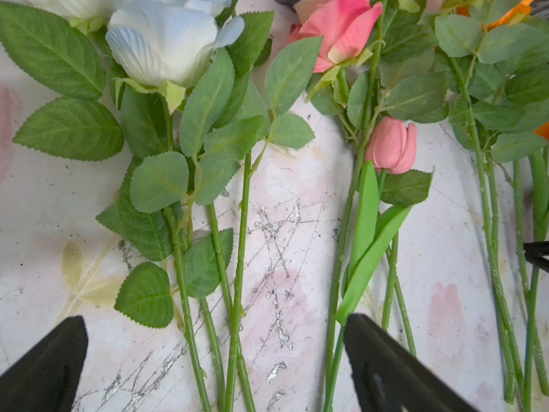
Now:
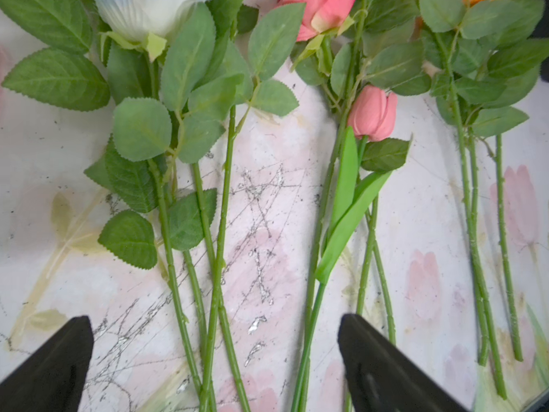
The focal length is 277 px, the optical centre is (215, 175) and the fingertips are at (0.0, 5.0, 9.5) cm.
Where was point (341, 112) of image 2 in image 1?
[358, 143]
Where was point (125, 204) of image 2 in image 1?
[138, 251]
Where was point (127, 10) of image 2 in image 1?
[144, 59]
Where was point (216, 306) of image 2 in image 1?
[234, 356]
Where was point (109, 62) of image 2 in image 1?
[123, 105]
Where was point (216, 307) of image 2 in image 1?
[234, 357]
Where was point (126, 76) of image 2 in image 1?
[140, 118]
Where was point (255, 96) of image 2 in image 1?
[272, 132]
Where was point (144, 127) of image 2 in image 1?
[162, 178]
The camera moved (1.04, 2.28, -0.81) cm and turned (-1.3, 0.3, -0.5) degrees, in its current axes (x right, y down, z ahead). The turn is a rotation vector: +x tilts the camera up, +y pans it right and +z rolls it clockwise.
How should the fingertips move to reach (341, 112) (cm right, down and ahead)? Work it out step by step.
Same point in image 1: (358, 143)
Lens distortion: small, but non-square pixels can throw off triangulation
Depth by eye: about 24.9 cm
Right of the camera: about 11.3 cm
Down from the camera: about -5.3 cm
From the fingertips = (right, down, depth) - fingertips = (11.3, -5.3, 24.9) - (0.0, 5.0, 9.5) = (11.3, -10.3, 15.4) cm
Between the fingers? no
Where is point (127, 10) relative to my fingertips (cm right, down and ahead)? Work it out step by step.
Same point in image 1: (144, 59)
Lens distortion: small, but non-square pixels can throw off triangulation
Depth by eye: about 14.6 cm
Right of the camera: about -4.7 cm
Down from the camera: about -8.1 cm
From the fingertips = (right, down, depth) - fingertips = (-4.7, -8.1, 14.6) - (0.0, 5.0, 9.5) = (-4.7, -13.1, 5.1) cm
Between the fingers? no
